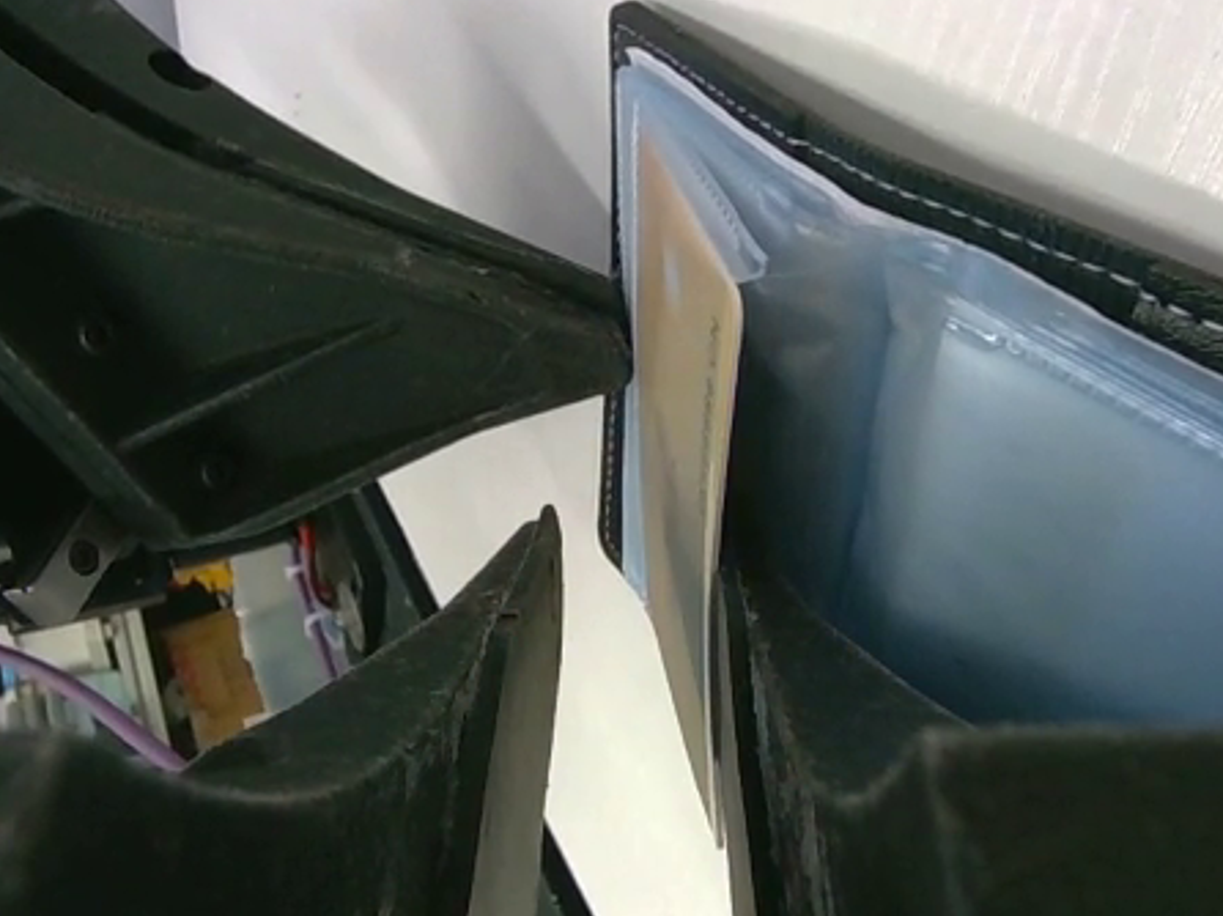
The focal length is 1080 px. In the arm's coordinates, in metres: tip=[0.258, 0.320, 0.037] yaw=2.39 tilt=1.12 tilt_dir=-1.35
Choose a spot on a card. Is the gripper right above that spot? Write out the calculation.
Card: at (686, 368)
Where the gripper would land: (675, 532)
Offset right in the image: about 0.004 m
Offset up in the image: about 0.026 m
Image right, in the arm's axes = (cos(yaw), sin(yaw)) = (cos(2.39), sin(2.39)) = (-0.731, 0.683)
Image up, in the arm's axes = (-sin(yaw), cos(yaw)) = (-0.683, -0.731)
Move = offset right * image right + offset up * image up = 0.004 * (-0.731, 0.683) + 0.026 * (-0.683, -0.731) = (-0.021, -0.016) m
New position = tip + move = (0.258, 0.320) + (-0.021, -0.016) = (0.237, 0.304) m
Length of the move = sqrt((-0.021)^2 + (-0.016)^2) = 0.026 m
Lined up (within 0.02 m)? 0.026 >= 0.02, so no
